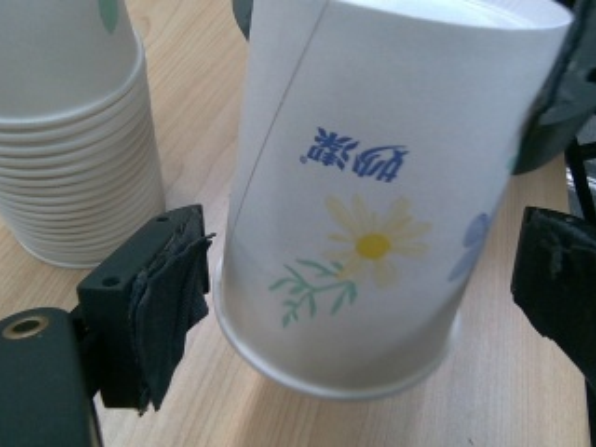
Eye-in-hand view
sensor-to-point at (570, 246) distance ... 6.7 cm
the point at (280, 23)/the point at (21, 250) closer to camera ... the point at (280, 23)
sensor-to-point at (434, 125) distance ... 6.6 cm
